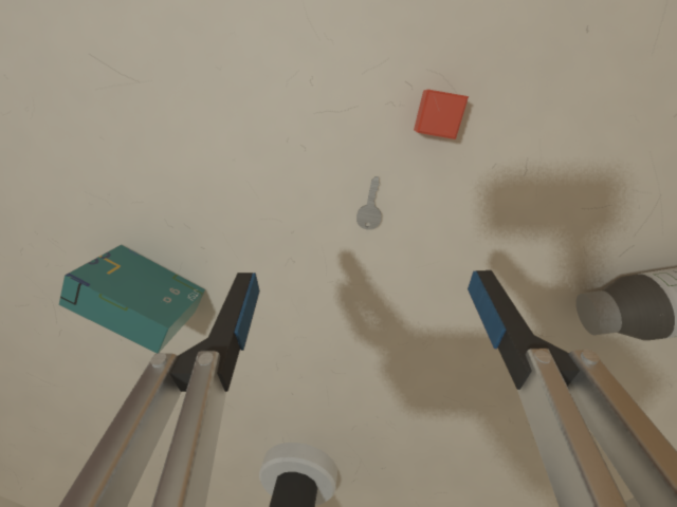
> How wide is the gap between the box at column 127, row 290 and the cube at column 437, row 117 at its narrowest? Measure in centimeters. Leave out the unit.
21.9
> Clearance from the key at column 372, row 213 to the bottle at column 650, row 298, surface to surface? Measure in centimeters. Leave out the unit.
15.5
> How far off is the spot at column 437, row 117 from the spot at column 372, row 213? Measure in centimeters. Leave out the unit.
7.9
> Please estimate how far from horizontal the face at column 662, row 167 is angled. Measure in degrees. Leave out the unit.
0
